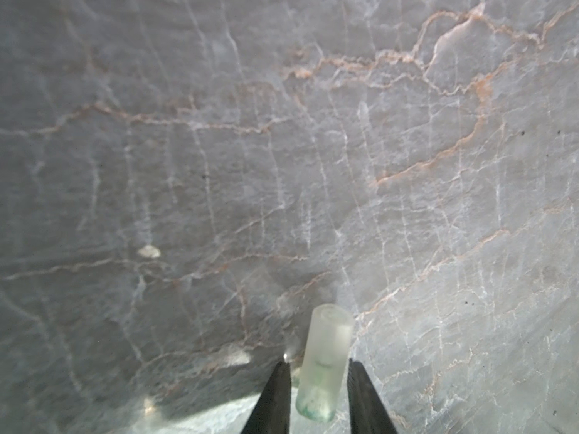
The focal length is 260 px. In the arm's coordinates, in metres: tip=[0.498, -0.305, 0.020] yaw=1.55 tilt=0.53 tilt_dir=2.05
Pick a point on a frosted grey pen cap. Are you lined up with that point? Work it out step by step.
Frosted grey pen cap: pixel (320, 354)
Going straight down, the gripper lands at: (314, 374)
Offset right in the picture ≈ 0.000 m
Offset up in the picture ≈ 0.010 m
Picture right, in the arm's axes = (cos(yaw), sin(yaw)) = (cos(1.55), sin(1.55)) = (0.021, 1.000)
Picture up, in the arm's axes = (-sin(yaw), cos(yaw)) = (-1.000, 0.021)
Move = offset right × picture right + offset up × picture up = 0.000 × (0.021, 1.000) + 0.010 × (-1.000, 0.021) = (-0.010, 0.000) m
Target = tip + move = (0.498, -0.305) + (-0.010, 0.000) = (0.488, -0.305) m
Length of the move = √((-0.010)² + 0.000²) = 0.010 m
Lined up (within 0.02 m)? 0.010 < 0.02, so yes
